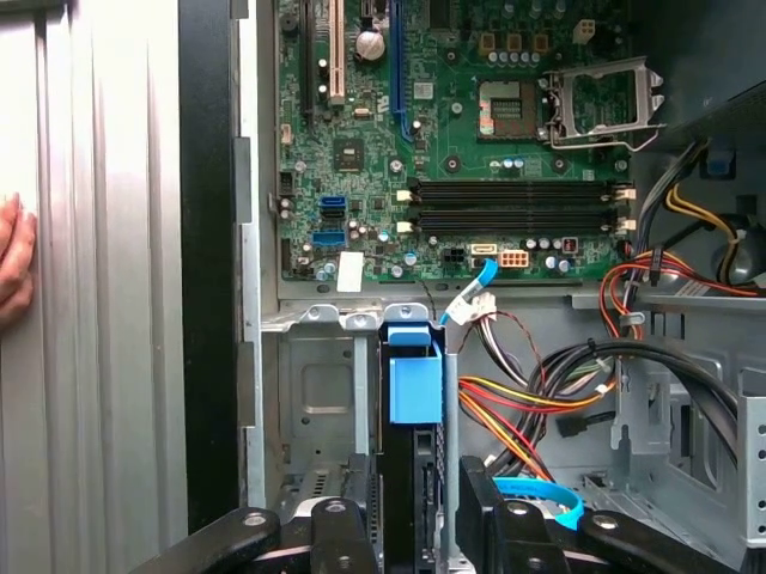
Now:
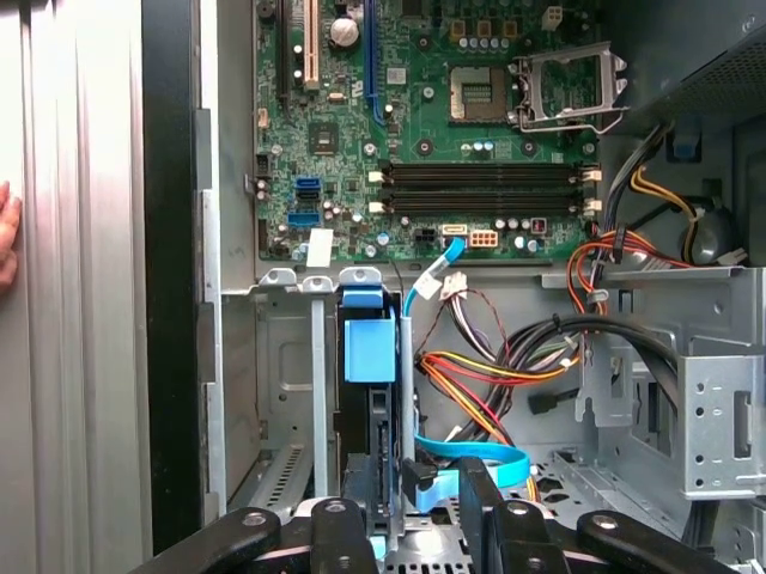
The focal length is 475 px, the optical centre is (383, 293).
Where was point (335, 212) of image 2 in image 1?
[361, 231]
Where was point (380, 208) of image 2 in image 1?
[408, 228]
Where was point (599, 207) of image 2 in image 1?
[633, 227]
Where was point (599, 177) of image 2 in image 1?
[633, 196]
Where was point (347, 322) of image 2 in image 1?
[392, 360]
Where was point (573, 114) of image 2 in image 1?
[607, 131]
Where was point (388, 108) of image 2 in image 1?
[416, 124]
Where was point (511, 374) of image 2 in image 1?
[546, 402]
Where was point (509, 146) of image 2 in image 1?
[539, 163]
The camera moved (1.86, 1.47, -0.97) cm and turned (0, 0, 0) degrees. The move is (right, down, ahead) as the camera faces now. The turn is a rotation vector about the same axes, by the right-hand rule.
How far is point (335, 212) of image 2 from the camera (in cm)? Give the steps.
Same point in image 1: (361, 231)
Lens distortion: small
With the camera's turn undone = (361, 231) rotated by (0, 0, 0) degrees = (361, 231)
Shift in x = 361 - 335 = 26 px
Pixels from centre = 361 - 383 = -22 px
Depth = (focal length · move right - pixels from centre · move ahead) / shift = (475 · 1.86 - (-22) · (-0.97)) / 26 = (883.5 - 21.34) / 26 = 862.16 / 26 = 33.2 cm
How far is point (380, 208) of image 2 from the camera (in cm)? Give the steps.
Same point in image 1: (408, 228)
Lens distortion: small
With the camera's turn undone = (408, 228) rotated by (0, 0, 0) degrees = (408, 228)
Shift in x = 408 - 380 = 28 px
Pixels from centre = 408 - 383 = 25 px
Depth = (focal length · move right - pixels from centre · move ahead) / shift = (475 · 1.86 - 25 · (-0.97)) / 28 = (883.5 - (-24.25)) / 28 = 907.75 / 28 = 32.4 cm
